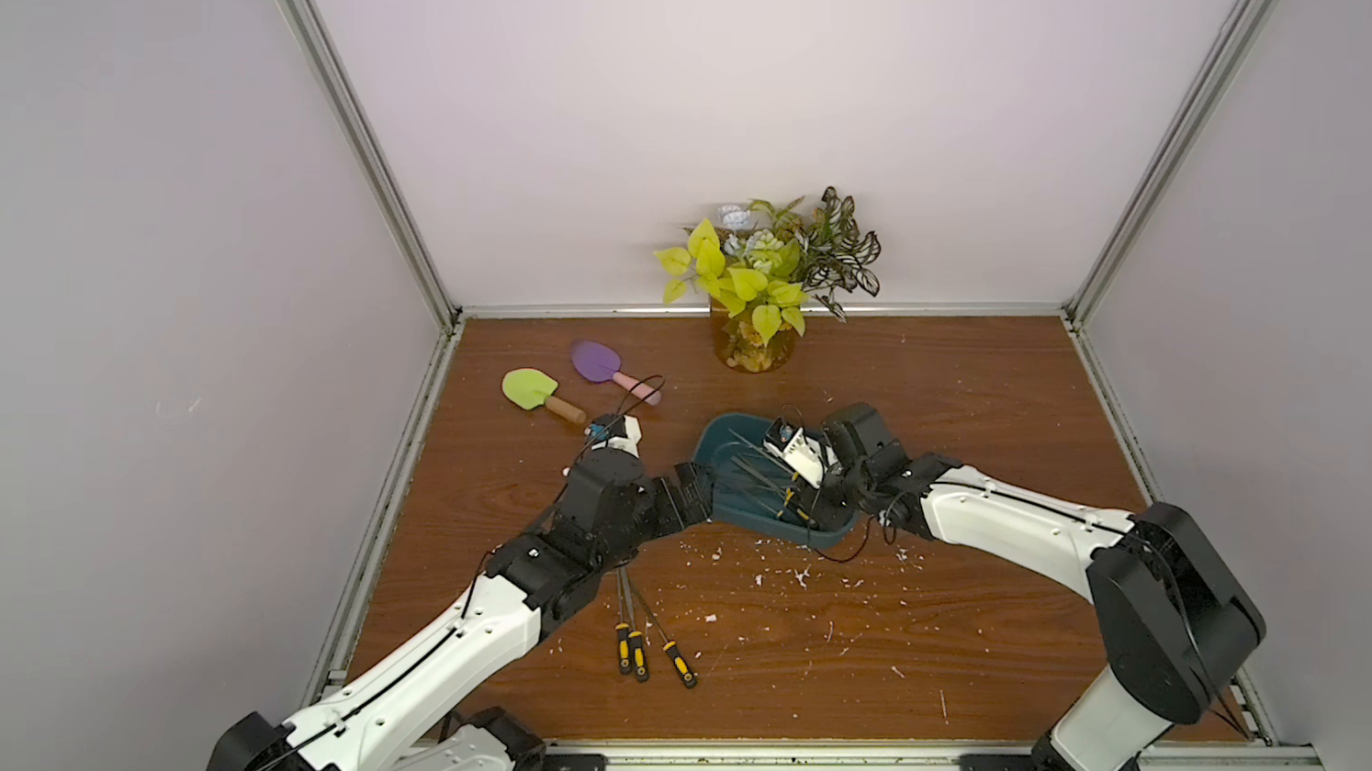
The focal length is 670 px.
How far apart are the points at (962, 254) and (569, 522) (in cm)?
85.5
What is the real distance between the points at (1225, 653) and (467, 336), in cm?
115.8
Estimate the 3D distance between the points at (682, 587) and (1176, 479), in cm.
80.4
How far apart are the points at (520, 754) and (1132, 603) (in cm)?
55.5
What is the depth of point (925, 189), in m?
1.06
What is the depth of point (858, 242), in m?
0.98
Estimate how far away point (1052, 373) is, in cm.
118.0
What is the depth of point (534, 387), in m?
1.13
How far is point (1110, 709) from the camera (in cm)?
56.1
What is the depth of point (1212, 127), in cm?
93.9
